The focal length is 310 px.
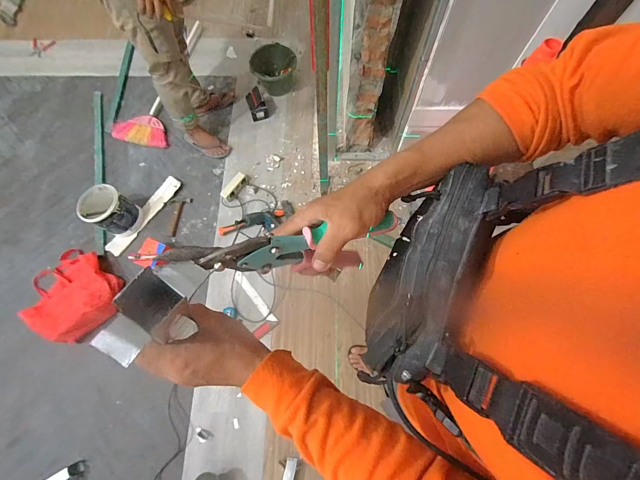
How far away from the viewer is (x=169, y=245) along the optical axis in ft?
4.730

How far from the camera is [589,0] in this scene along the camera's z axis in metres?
0.989

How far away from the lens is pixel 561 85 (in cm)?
31.0

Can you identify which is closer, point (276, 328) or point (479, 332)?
point (479, 332)

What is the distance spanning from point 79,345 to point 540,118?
1702 mm

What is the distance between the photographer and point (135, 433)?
1.255 metres

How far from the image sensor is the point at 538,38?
1.094 metres

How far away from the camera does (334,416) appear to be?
1.074ft

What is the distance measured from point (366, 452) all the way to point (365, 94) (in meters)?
1.396

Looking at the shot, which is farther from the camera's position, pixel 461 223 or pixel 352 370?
pixel 352 370

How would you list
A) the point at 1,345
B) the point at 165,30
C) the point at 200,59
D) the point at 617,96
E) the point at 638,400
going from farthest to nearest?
1. the point at 200,59
2. the point at 1,345
3. the point at 165,30
4. the point at 617,96
5. the point at 638,400

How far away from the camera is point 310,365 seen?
134.7 centimetres

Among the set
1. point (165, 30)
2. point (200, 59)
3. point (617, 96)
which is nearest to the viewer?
point (617, 96)

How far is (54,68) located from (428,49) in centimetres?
219.4

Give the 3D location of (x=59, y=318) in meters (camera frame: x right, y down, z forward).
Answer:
(-1.104, 0.334, 1.328)

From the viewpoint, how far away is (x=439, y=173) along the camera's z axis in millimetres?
344

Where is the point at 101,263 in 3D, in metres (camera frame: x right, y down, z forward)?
(-1.021, 0.108, 1.467)

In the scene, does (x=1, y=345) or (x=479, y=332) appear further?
(x=1, y=345)

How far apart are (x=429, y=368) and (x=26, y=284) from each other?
5.997 ft

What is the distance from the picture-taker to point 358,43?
3.853 feet

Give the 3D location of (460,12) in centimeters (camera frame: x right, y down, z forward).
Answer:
(44.3, -71.6, 99.0)

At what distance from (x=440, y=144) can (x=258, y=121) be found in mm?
1546

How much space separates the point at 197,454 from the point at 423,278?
1.350 m
